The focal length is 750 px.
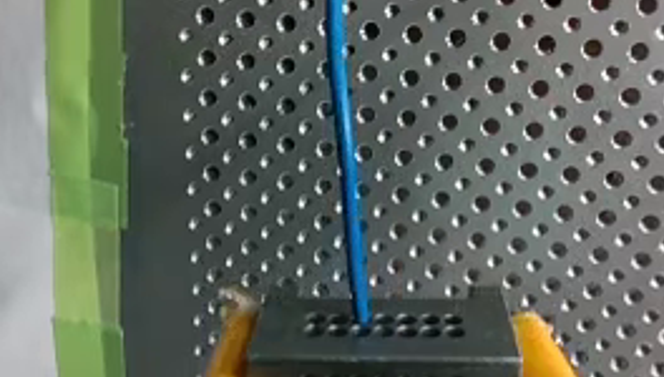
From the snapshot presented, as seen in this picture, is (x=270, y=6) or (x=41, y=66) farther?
(x=41, y=66)

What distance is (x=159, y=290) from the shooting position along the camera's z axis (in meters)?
0.431

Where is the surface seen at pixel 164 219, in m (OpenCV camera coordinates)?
(-0.090, 0.017, 0.414)

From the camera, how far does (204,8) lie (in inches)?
14.60

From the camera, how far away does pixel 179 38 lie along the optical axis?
37.7 centimetres

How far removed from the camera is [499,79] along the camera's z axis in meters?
0.352

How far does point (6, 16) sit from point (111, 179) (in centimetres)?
9.5

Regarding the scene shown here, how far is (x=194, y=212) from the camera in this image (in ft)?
1.341

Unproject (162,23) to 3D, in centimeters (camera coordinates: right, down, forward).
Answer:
(-8.2, -7.9, 37.7)

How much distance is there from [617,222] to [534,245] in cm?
4.1

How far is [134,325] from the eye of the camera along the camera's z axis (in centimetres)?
44.3

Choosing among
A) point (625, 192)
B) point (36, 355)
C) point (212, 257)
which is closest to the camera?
point (625, 192)

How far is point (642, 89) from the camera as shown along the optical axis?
33.6 centimetres

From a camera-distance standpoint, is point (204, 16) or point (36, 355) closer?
point (204, 16)

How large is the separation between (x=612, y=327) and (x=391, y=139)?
149 mm

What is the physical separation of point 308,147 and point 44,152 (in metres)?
0.146

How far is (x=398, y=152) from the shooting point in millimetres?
372

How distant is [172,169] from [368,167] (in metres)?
0.105

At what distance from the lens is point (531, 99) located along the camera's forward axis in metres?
0.349

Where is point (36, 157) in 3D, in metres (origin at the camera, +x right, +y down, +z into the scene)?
(-0.158, -0.017, 0.420)

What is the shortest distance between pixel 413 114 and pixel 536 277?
104 mm

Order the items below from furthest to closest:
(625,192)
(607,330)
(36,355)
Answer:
(36,355), (607,330), (625,192)
